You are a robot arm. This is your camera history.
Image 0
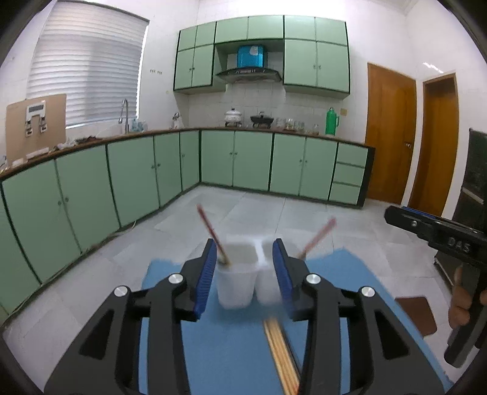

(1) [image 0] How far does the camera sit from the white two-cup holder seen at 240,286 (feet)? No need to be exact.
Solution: Around 1 foot.
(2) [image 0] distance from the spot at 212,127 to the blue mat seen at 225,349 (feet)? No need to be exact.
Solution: Around 8 feet.
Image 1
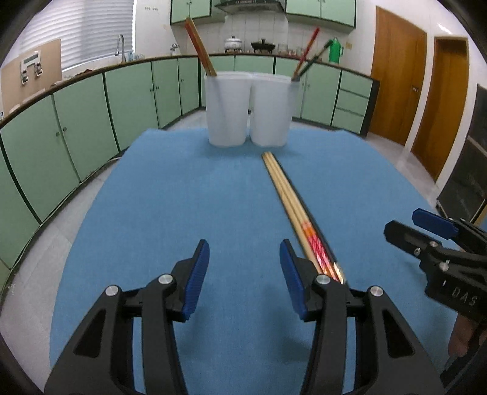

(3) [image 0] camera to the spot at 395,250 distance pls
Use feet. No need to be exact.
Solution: Around 4 feet.
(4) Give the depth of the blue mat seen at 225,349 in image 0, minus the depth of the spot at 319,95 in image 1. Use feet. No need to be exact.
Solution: -5 feet.
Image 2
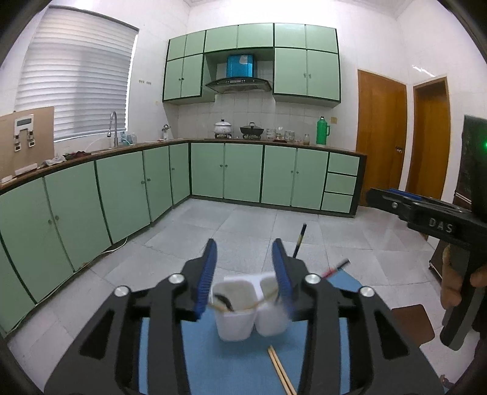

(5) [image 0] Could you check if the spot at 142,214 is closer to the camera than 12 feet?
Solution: Yep.
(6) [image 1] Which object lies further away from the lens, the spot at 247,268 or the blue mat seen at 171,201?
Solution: The blue mat seen at 171,201.
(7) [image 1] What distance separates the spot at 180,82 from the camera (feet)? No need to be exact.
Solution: Around 5 feet.
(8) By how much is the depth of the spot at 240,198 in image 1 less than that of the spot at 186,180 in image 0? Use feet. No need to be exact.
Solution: 6 feet.
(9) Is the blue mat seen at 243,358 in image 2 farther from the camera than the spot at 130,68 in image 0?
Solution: Nope.
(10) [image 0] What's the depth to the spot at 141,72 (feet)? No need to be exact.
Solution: Around 5 feet.
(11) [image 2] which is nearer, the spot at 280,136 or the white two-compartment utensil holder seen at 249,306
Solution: The white two-compartment utensil holder seen at 249,306.
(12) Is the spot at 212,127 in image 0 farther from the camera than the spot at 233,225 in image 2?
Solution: Yep.
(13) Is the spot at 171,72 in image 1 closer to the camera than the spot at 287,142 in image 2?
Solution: Yep.
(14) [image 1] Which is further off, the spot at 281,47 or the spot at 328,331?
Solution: The spot at 281,47.
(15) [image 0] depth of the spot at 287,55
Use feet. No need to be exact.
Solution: Around 5 feet.
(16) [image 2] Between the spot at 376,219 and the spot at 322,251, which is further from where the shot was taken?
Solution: The spot at 376,219.
